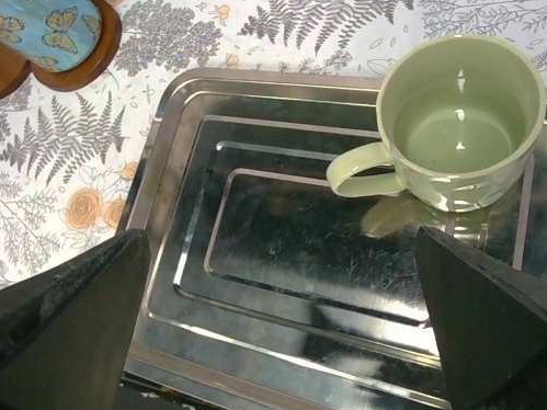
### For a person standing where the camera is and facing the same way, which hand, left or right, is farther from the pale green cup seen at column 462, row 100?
left

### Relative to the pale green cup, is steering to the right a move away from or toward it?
toward

